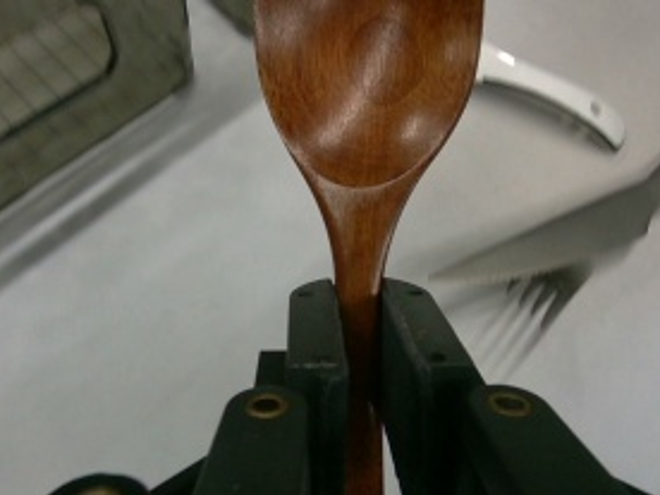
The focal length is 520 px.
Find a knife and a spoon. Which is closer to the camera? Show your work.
Knife: at (603, 225), depth ≈ 19.6 cm
Spoon: at (367, 63), depth ≈ 8.7 cm
Comparison: 8.7 < 19.6
Answer: spoon
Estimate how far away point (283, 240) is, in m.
0.196
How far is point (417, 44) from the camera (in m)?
0.087
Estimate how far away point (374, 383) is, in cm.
9.7
